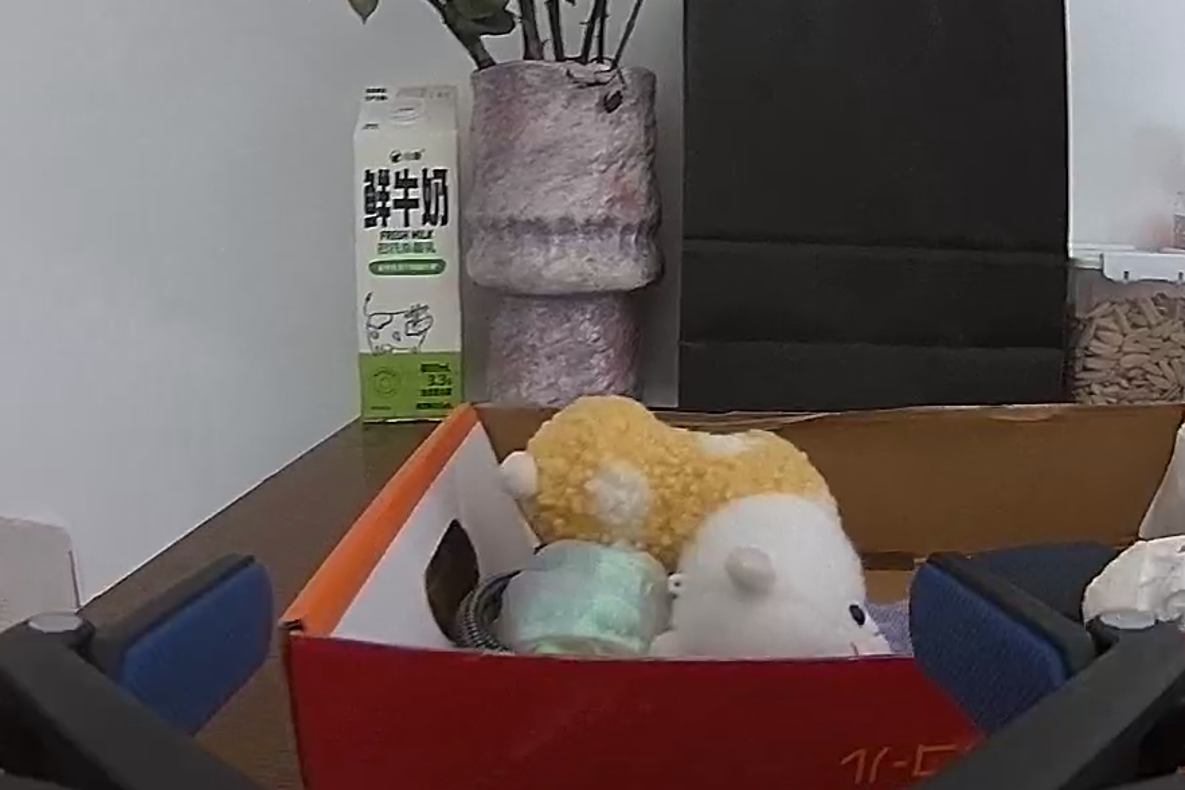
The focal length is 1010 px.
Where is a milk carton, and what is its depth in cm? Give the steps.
Location: (410, 128)
Opposite edges: (357, 254), (458, 252)
Apparent size = √((458 − 357)² + (254 − 252)²) = 101 px
Physical size ≈ 6.8 cm
Distance from the camera = focal length × physical size ÷ apparent size = 1010 × 6.8 ÷ 101 = 68.0 cm
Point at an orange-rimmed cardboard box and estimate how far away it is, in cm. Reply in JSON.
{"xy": [417, 734], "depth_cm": 19.1}
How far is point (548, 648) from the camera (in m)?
0.266
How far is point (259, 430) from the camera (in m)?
0.800
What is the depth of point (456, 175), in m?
0.665
